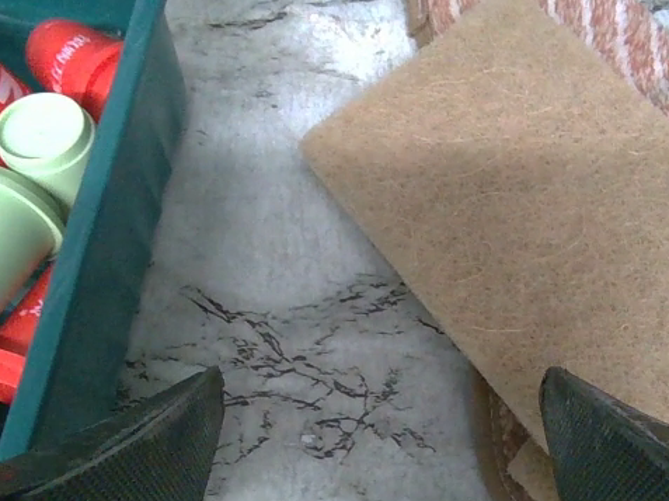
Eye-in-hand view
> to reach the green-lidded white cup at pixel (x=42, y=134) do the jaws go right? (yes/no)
No.
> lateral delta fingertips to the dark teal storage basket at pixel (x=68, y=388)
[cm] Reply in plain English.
For the fingers to line up with the dark teal storage basket at pixel (x=68, y=388), the hand should shift 6.5 cm left.
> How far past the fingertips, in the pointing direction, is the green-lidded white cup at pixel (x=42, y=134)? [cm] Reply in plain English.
The gripper's remaining advance to be level with the green-lidded white cup at pixel (x=42, y=134) is 5.1 cm.
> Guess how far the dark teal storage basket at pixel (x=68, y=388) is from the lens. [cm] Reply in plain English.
The camera's distance to the dark teal storage basket at pixel (x=68, y=388) comes out to 12.1 cm.
